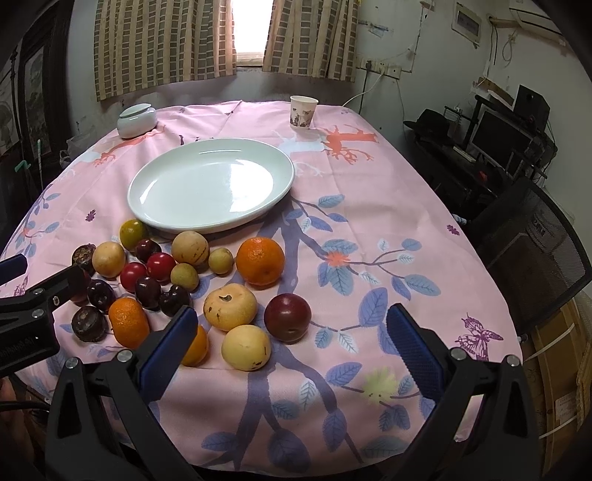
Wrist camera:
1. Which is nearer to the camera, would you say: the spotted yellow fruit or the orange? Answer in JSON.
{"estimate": "spotted yellow fruit"}
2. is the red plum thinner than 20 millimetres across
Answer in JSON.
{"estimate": false}
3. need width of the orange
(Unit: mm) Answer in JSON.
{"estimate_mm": 46}
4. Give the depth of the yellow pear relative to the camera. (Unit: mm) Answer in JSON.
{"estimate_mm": 147}
